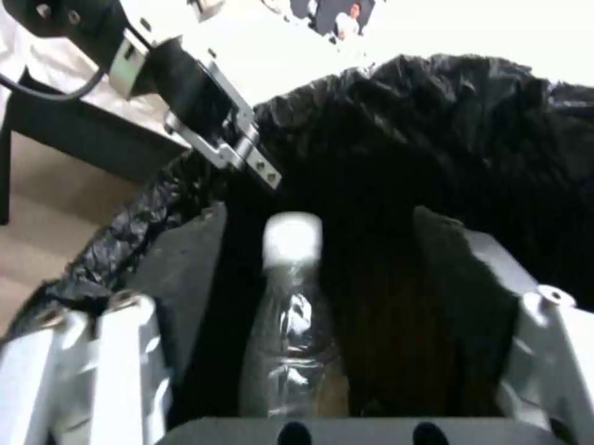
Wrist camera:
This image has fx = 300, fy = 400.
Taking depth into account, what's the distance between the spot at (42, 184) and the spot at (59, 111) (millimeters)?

Roughly 278 millimeters in a straight line.

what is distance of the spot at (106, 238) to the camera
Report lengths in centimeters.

I'd estimate 17.1 centimeters.

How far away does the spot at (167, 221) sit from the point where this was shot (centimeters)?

19.2 centimeters, roughly.

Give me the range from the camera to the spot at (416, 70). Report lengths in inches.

The camera is 7.6 inches from the spot at (416, 70).

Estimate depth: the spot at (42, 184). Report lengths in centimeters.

75.7 centimeters or so.

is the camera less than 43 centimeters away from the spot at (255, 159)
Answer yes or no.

yes

